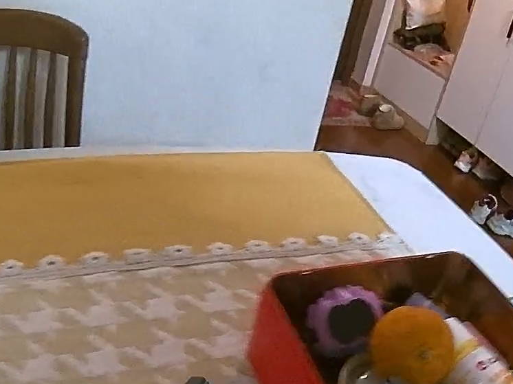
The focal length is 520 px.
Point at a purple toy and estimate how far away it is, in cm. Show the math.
Pixel: (342, 317)
Edge pixels: (313, 331), (382, 308)
Size in pixels = sqrt((382 - 313)^2 + (331 - 308)^2) = 73 px
True size ≈ 4.8 cm
Distance from the camera = focal length * true size / size in pixels = 520 * 4.8 / 73 = 34.2 cm
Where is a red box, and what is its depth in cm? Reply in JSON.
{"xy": [296, 382], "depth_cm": 28.8}
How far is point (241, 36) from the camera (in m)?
1.17
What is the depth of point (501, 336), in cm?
37.3
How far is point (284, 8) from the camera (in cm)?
116.2
